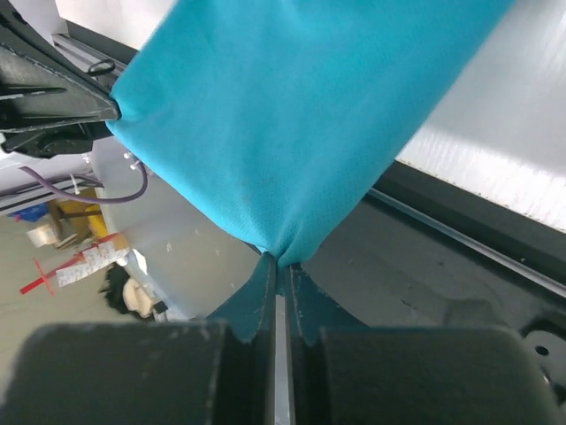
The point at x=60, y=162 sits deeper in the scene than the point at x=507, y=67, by five hundred eighty-four millimetres.
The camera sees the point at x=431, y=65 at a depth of one hundred fifty-six millimetres.
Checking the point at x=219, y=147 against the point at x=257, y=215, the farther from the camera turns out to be the point at x=219, y=147.
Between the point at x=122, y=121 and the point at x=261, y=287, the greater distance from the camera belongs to the point at x=122, y=121.
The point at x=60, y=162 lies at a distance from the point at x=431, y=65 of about eight hundred fourteen millimetres.
